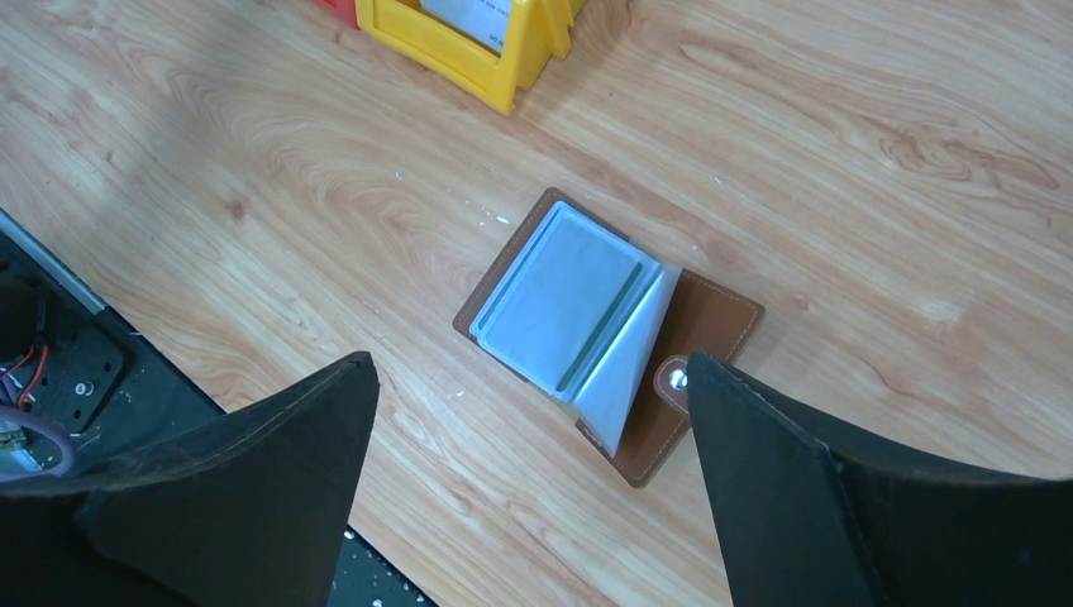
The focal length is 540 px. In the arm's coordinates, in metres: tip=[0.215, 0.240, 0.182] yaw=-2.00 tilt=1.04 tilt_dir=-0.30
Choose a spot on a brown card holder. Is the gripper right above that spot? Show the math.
Brown card holder: at (713, 316)
Going straight down, the gripper lands at: (587, 373)
Offset right in the picture ≈ 0.066 m
Offset up in the picture ≈ 0.027 m
Picture right, in the arm's axes = (cos(yaw), sin(yaw)) = (cos(-2.00), sin(-2.00)) = (-0.416, -0.909)
Picture up, in the arm's axes = (-sin(yaw), cos(yaw)) = (0.909, -0.416)
Move = offset right × picture right + offset up × picture up = 0.066 × (-0.416, -0.909) + 0.027 × (0.909, -0.416) = (-0.003, -0.071) m
Target = tip + move = (0.215, 0.240) + (-0.003, -0.071) = (0.212, 0.169) m
Length of the move = √((-0.003)² + (-0.071)²) = 0.071 m
Lined up (within 0.02 m)? 0.071 ≥ 0.02, so no
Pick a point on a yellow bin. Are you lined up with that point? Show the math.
Yellow bin: at (486, 72)
Going straight down, the gripper lands at: (587, 373)
Offset right in the picture ≈ -0.048 m
Offset up in the picture ≈ 0.168 m
Picture right, in the arm's axes = (cos(yaw), sin(yaw)) = (cos(-2.00), sin(-2.00)) = (-0.416, -0.909)
Picture up, in the arm's axes = (-sin(yaw), cos(yaw)) = (0.909, -0.416)
Move = offset right × picture right + offset up × picture up = -0.048 × (-0.416, -0.909) + 0.168 × (0.909, -0.416) = (0.173, -0.026) m
Target = tip + move = (0.215, 0.240) + (0.173, -0.026) = (0.388, 0.214) m
Length of the move = √(0.173² + (-0.026)²) = 0.175 m
Lined up (within 0.02 m)? 0.175 ≥ 0.02, so no
